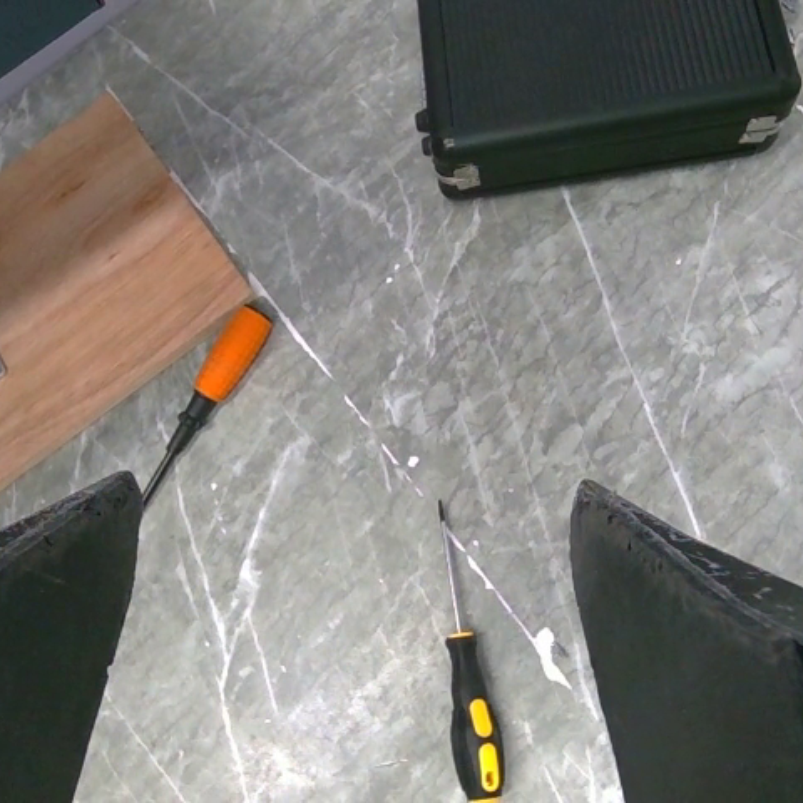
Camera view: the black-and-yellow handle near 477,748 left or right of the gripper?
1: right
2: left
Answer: 1
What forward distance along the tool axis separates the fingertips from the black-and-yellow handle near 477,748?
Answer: 0.6 inches
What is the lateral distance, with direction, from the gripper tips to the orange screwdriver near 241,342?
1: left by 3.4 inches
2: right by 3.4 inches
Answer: 1
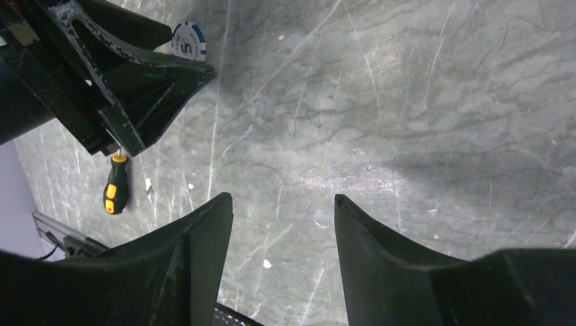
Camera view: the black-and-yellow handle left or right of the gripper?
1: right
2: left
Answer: 2
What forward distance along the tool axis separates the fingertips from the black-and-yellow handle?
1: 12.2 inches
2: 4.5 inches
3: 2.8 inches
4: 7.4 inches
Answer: 2
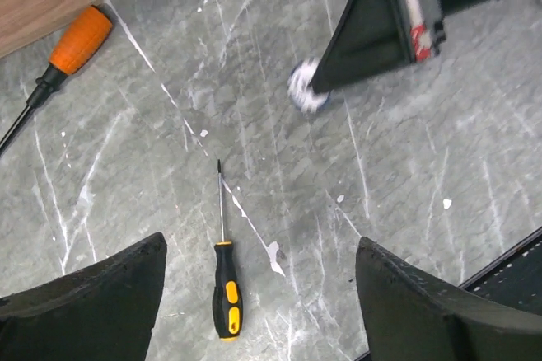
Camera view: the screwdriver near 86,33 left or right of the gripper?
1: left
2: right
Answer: 1
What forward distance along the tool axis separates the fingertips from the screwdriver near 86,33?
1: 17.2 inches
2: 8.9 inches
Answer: 2
